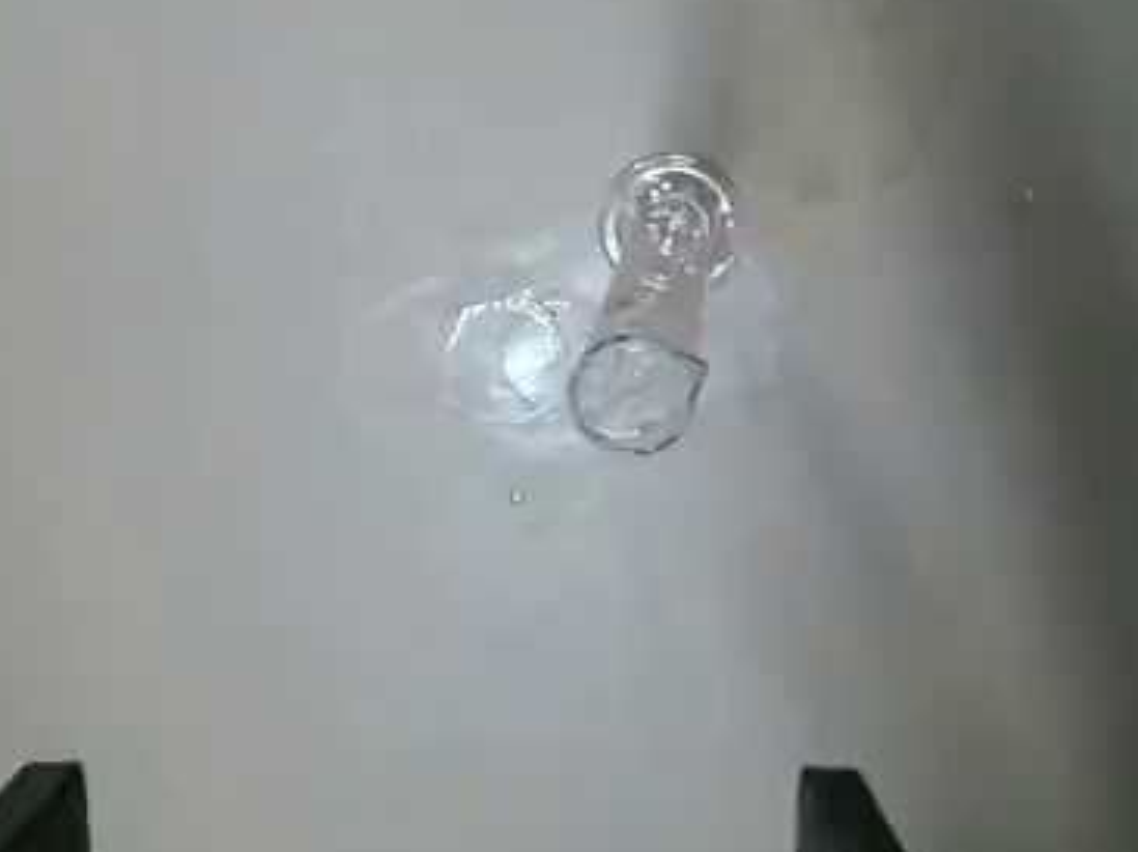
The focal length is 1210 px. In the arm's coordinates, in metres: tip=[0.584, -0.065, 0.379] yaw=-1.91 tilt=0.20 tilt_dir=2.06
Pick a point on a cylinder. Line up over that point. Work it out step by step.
Cylinder: at (651, 300)
Going straight down, the gripper lands at: (630, 274)
Offset right in the image ≈ 0.009 m
Offset up in the image ≈ -0.012 m
Image right, in the arm's axes = (cos(yaw), sin(yaw)) = (cos(-1.91), sin(-1.91)) = (-0.333, -0.943)
Image up, in the arm's axes = (-sin(yaw), cos(yaw)) = (0.943, -0.333)
Move = offset right * image right + offset up * image up = 0.009 * (-0.333, -0.943) + (-0.012) * (0.943, -0.333) = (-0.014, -0.004) m
New position = tip + move = (0.584, -0.065) + (-0.014, -0.004) = (0.570, -0.069) m
Length of the move = sqrt((-0.014)^2 + (-0.004)^2) = 0.015 m
Lined up before moving (within 0.02 m)? 0.015 < 0.02, so yes
